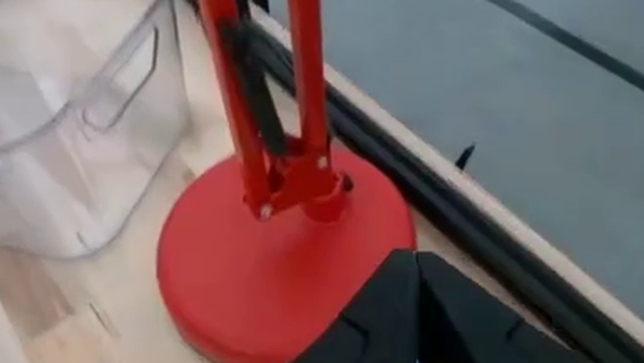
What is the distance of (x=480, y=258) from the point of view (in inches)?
12.29

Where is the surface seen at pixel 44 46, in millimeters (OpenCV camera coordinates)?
(-232, -114, 473)

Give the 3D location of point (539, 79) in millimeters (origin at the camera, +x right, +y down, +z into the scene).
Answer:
(713, -334, 1724)

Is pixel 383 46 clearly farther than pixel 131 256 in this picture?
Yes

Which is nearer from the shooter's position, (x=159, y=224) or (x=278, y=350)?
(x=278, y=350)

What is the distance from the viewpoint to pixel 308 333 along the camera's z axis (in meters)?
0.270

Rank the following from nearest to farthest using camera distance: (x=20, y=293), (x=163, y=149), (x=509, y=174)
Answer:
(x=20, y=293) < (x=163, y=149) < (x=509, y=174)

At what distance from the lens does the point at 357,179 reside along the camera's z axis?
0.328 meters

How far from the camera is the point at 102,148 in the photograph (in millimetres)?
305

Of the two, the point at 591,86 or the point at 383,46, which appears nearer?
the point at 591,86

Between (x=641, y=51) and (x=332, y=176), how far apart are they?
1.934 meters

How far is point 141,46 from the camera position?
12.17 inches

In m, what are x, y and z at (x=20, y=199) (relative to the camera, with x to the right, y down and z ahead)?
(-0.158, 0.010, 0.297)

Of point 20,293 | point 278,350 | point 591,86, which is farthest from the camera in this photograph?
point 591,86

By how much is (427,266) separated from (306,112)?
16.2 cm

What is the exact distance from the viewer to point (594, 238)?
1320mm

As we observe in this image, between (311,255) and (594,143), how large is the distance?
4.871ft

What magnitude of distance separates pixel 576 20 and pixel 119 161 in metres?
1.999

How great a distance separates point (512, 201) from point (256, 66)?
131.7cm

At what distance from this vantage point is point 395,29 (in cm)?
192.8

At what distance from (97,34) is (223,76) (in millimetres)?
325

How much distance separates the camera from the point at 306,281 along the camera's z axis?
28.7cm

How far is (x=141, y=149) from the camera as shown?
1.134ft
